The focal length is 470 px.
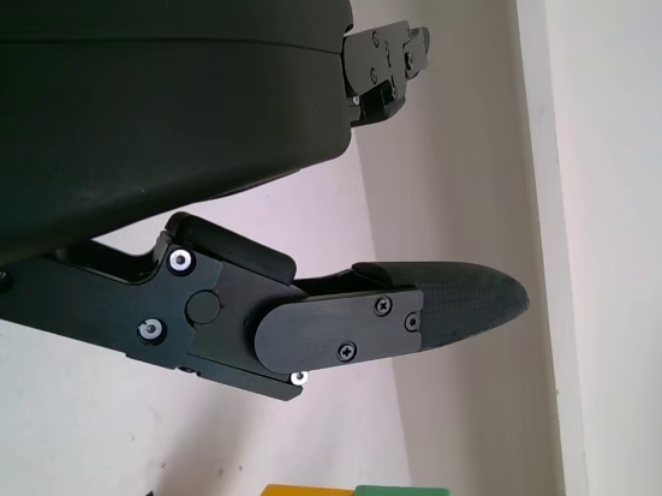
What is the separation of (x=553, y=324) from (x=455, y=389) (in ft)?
0.47

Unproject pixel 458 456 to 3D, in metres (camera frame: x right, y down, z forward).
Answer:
(0.166, 0.274, 0.617)

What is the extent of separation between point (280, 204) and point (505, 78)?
296mm

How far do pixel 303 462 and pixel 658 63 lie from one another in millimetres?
503

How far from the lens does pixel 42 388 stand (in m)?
0.17

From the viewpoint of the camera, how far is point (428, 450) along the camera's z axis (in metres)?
0.63

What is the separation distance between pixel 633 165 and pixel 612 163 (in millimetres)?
20

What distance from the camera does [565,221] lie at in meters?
0.53

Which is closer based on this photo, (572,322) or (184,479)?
(184,479)

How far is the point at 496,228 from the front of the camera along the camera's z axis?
0.55 metres

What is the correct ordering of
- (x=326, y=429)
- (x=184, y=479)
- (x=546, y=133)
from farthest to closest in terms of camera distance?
1. (x=546, y=133)
2. (x=326, y=429)
3. (x=184, y=479)

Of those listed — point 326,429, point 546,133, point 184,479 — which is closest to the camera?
point 184,479

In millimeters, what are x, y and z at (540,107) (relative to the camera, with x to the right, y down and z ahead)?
(217, -146, 501)

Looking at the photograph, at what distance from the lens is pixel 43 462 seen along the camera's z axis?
16.6 cm

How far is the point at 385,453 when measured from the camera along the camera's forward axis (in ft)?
1.77

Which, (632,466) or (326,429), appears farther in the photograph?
(632,466)

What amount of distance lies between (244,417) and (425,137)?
0.38 m

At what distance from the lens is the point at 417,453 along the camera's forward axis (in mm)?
631

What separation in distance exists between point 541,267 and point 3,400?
0.52 meters

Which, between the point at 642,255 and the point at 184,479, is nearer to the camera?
the point at 184,479

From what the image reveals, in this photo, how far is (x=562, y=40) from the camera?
0.49 metres

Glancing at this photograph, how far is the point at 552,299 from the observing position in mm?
538

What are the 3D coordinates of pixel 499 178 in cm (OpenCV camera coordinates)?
(18.6, -7.7, 53.2)
